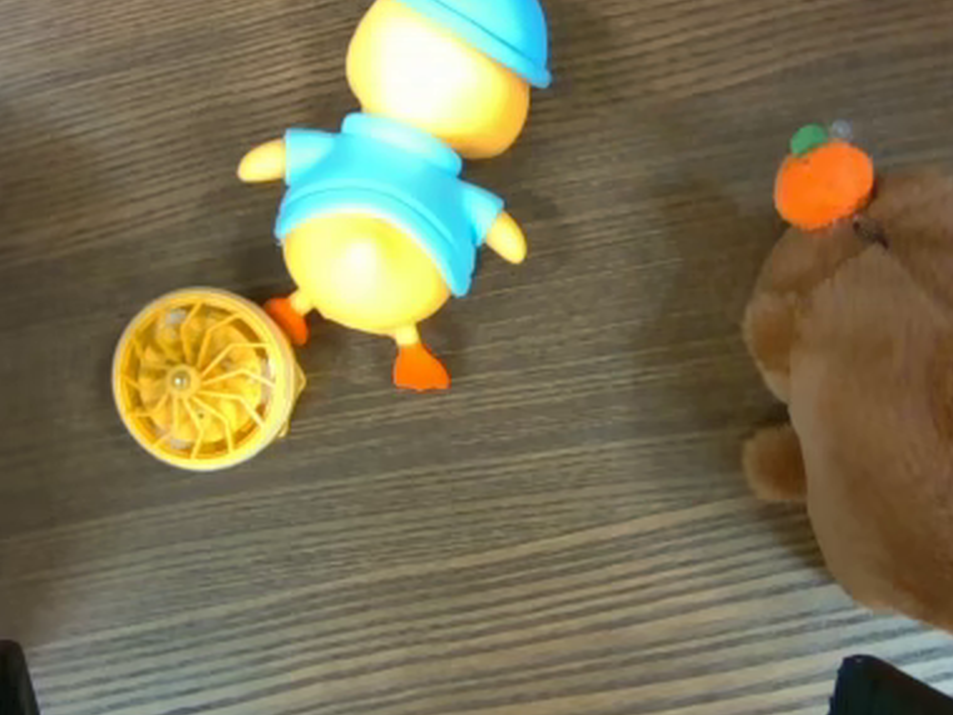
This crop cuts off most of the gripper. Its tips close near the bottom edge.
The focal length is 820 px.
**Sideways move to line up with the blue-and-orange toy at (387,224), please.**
15 mm to the left

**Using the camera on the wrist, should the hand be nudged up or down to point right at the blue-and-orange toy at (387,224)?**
up

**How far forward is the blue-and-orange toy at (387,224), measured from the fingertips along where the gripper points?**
125 mm

